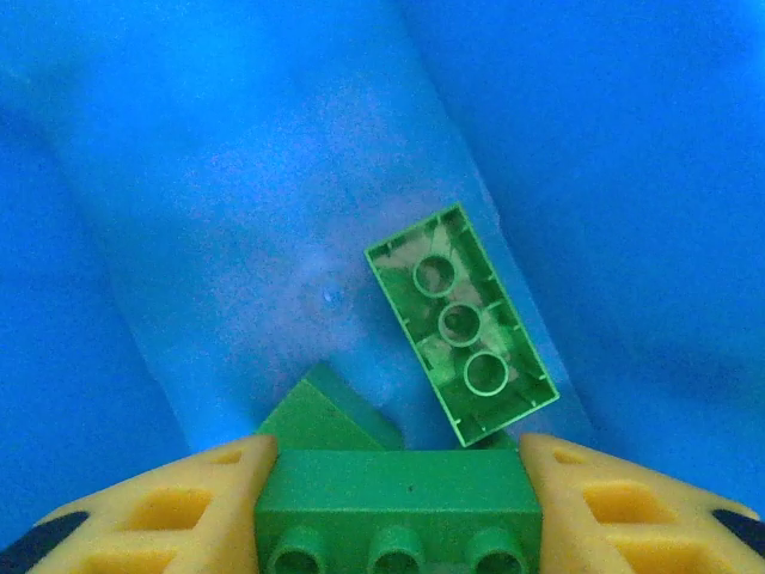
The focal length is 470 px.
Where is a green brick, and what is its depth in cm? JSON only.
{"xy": [391, 511], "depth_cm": 7.0}
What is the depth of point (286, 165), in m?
0.158
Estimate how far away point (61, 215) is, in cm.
14.7
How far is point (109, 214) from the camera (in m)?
0.157
